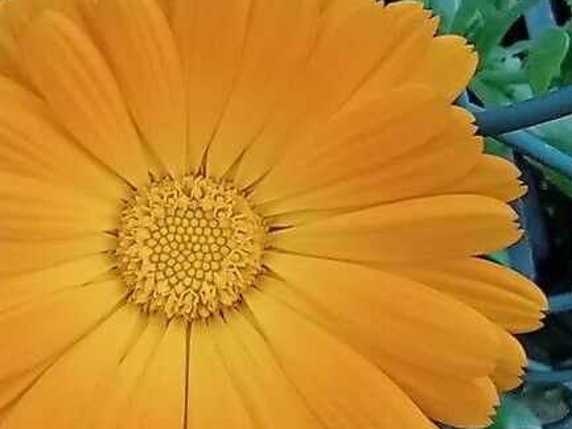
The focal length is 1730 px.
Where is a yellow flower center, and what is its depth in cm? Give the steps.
Location: (189, 246)
Edge pixels: (119, 271), (262, 221)
Span in the image = sqrt((262 - 119)**2 + (271 - 221)**2) = 151 px
Actual span ~ 1.9 cm
Depth = focal length * actual span / span in the image = 1730 * 1.9 / 151 = 21.8 cm
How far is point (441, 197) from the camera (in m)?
0.180
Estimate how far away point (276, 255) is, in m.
0.214
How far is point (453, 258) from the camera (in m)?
0.181
